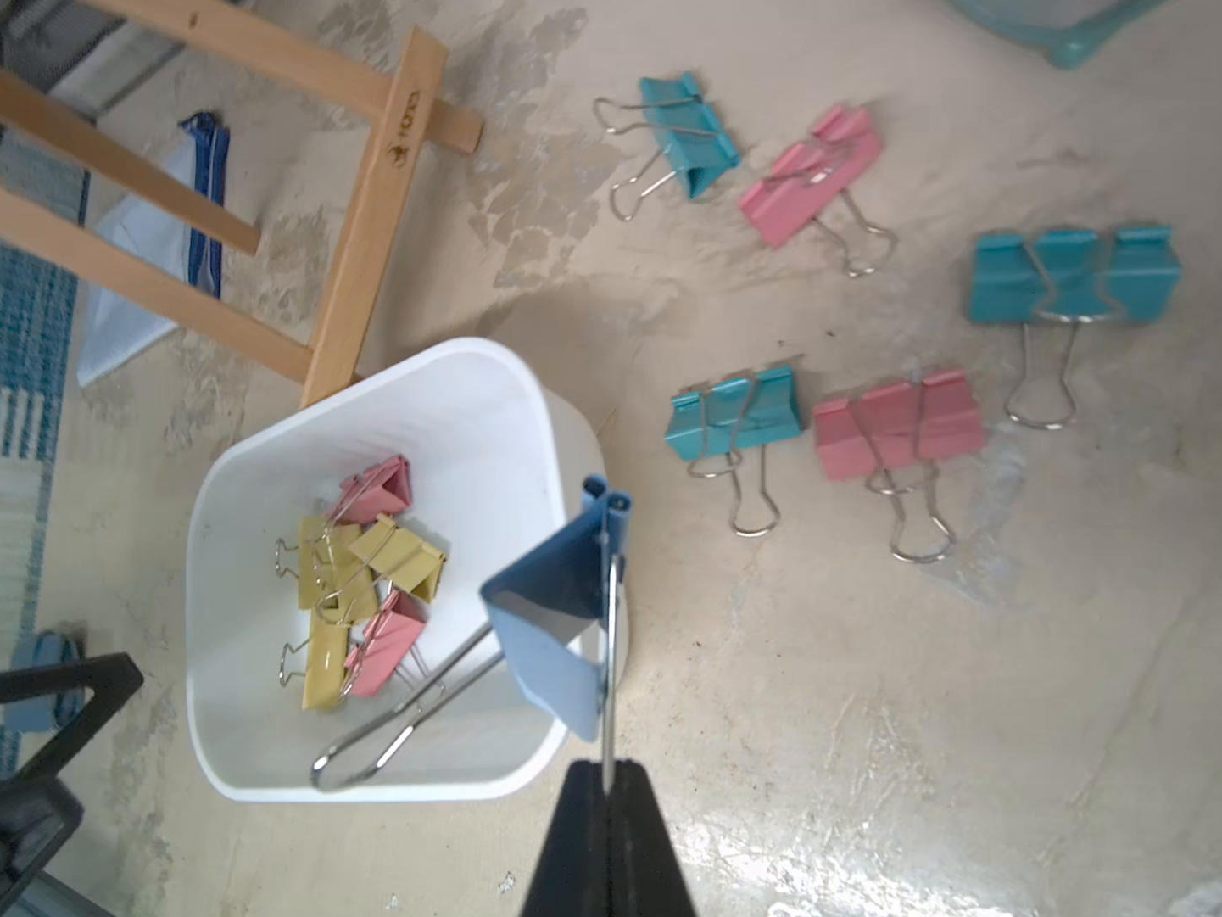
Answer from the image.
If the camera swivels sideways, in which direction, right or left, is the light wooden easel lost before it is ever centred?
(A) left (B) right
B
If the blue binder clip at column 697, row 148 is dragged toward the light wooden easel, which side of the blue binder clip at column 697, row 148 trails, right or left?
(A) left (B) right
B
